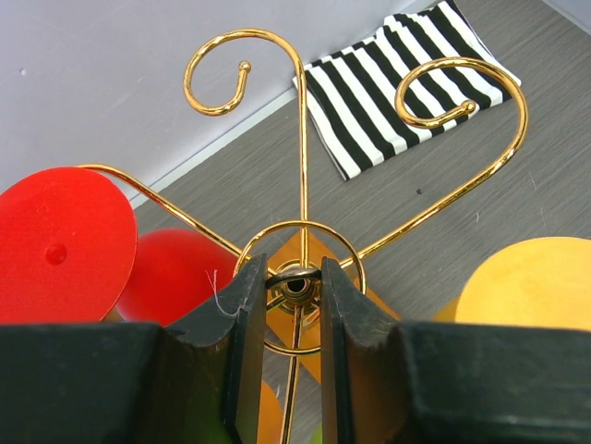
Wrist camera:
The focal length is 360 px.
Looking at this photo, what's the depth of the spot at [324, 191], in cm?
50.7
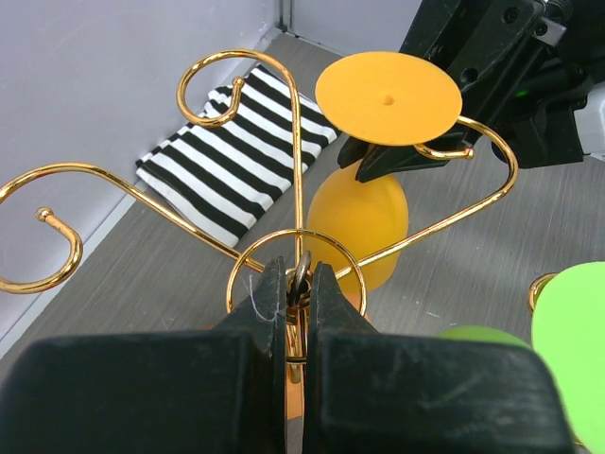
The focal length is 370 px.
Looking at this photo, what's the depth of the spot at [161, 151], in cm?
55.3
